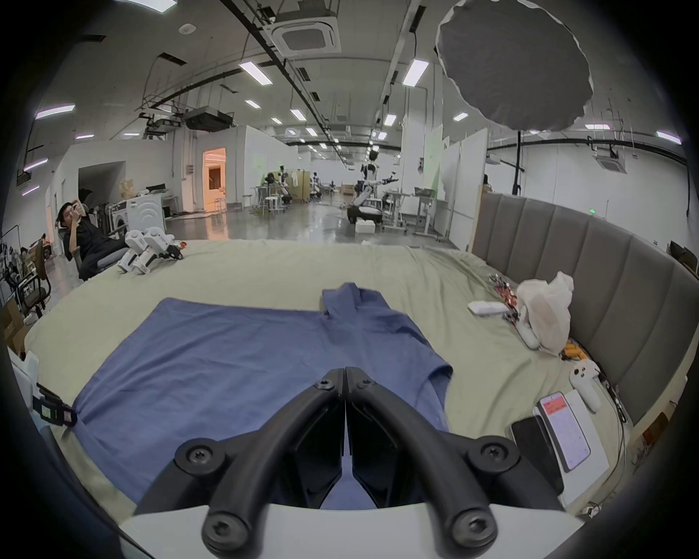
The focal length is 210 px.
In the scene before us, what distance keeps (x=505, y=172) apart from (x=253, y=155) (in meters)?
9.368

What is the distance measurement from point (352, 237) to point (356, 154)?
4.663 meters

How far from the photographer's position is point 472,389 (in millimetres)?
279

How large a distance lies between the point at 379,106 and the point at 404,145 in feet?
7.559

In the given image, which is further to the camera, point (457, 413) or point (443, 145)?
point (443, 145)

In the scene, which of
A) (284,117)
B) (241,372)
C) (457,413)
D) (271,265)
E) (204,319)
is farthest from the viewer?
(284,117)

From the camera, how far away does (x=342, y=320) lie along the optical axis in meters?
0.421

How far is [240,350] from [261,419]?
15.1 cm

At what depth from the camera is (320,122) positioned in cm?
598.1

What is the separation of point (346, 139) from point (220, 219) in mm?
5034

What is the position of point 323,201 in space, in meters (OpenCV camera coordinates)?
(-0.847, -2.559, 6.393)

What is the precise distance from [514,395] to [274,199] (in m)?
5.814

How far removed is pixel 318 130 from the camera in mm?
6072

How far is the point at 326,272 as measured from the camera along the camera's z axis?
68.6 cm

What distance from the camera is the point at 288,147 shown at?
20.138 ft

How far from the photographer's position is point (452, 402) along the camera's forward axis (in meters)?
0.262

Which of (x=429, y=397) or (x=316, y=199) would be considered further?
(x=316, y=199)

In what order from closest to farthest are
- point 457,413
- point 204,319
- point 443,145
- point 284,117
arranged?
point 457,413 → point 204,319 → point 443,145 → point 284,117

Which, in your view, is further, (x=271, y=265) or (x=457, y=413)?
(x=271, y=265)

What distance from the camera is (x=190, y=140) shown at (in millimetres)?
4707

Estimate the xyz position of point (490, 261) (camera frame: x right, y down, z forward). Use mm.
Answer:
(662, -87, 825)

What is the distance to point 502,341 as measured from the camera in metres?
0.385

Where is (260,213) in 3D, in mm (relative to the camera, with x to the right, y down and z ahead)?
(-2453, -1831, 5135)
